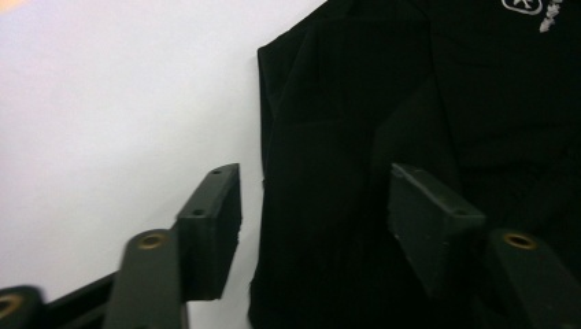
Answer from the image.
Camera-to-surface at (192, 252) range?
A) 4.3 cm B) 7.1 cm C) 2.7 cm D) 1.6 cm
B
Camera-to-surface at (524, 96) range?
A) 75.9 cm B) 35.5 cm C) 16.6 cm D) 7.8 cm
C
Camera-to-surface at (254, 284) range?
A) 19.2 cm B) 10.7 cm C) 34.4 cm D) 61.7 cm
B
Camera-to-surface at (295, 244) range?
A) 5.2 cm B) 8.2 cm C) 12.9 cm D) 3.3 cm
C
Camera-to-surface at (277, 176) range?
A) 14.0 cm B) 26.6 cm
A
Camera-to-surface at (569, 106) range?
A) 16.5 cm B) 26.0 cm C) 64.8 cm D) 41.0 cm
A
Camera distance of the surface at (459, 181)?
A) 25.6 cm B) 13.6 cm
B
